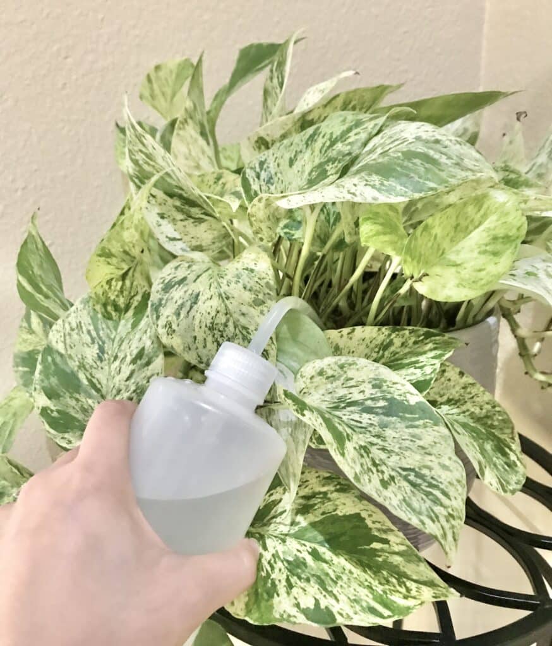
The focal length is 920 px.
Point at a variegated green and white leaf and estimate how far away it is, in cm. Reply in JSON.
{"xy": [333, 560], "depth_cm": 45.5}
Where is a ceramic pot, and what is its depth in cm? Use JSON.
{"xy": [469, 364], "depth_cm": 54.7}
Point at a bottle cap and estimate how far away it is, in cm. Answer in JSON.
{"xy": [242, 372], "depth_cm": 43.6}
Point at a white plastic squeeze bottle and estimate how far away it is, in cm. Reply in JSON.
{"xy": [208, 446], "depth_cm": 44.0}
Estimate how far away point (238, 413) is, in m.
0.436
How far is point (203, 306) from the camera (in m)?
0.448
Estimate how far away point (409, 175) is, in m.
0.403
